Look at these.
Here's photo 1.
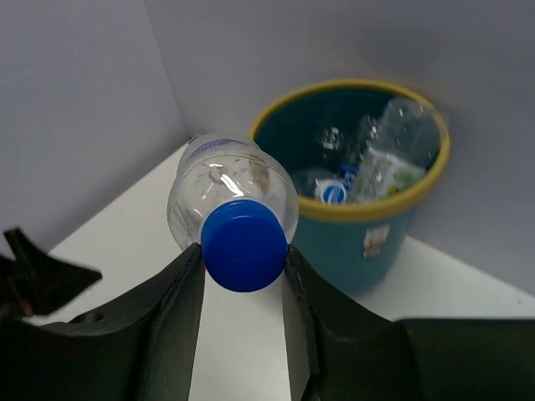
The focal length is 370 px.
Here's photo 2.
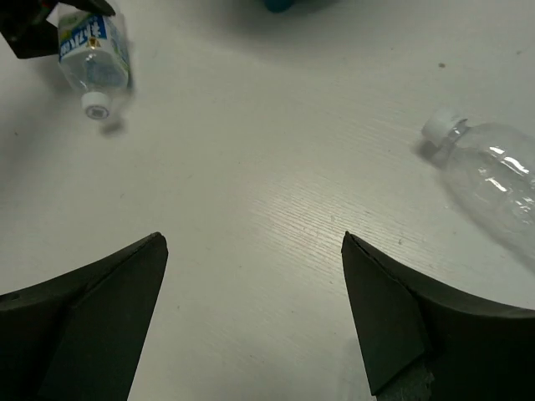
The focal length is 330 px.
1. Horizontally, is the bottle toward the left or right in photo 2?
left
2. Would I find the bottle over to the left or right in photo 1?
right
